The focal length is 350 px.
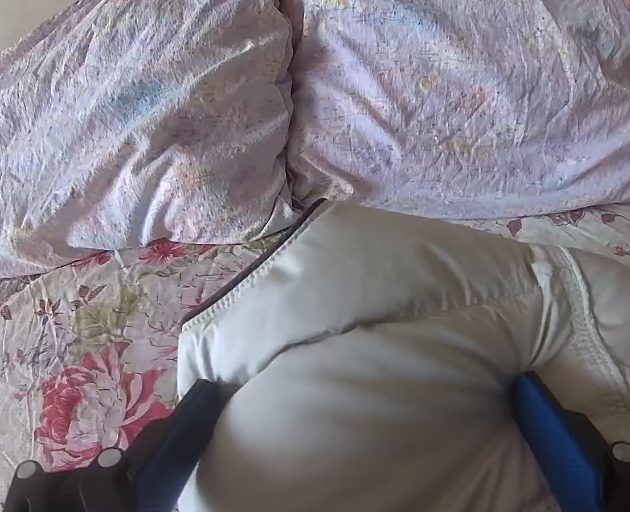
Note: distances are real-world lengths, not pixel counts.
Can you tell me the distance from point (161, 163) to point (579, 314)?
0.308 metres

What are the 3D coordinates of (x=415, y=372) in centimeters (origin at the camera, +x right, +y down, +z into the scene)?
(2.9, 3.4, 9.6)

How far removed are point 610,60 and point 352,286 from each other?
439 millimetres

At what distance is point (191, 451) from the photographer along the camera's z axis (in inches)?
3.37

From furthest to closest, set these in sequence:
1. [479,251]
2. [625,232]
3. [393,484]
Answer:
[625,232] > [479,251] > [393,484]

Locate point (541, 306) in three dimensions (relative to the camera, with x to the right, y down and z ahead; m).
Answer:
(0.080, 0.017, 0.104)

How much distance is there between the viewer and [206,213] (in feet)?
0.953

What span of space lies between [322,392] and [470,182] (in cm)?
27.6

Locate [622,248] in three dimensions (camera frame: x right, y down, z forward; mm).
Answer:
(298, -16, 246)

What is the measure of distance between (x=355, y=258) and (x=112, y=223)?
0.940 ft

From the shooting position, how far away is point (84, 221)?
0.991 feet

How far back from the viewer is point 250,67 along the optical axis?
28.5 cm

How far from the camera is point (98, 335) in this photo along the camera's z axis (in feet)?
0.774

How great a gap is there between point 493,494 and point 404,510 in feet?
0.090

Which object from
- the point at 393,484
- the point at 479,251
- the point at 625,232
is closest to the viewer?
the point at 393,484

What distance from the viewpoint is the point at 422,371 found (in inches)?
3.78

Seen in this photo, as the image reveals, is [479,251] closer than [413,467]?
No

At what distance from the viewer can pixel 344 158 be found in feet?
1.017

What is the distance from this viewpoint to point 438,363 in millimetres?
97

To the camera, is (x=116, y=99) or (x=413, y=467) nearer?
(x=413, y=467)

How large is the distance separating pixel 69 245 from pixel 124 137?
0.137 m

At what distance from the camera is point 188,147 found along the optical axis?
280 millimetres
